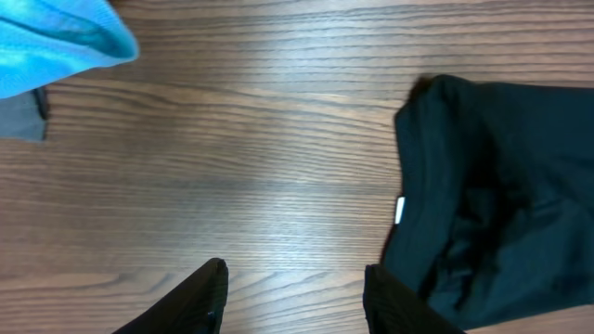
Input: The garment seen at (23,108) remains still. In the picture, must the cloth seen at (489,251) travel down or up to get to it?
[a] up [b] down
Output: [a] up
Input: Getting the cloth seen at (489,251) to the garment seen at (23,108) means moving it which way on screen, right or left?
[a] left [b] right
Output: [a] left
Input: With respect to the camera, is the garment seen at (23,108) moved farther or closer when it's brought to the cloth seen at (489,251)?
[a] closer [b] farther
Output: [b] farther
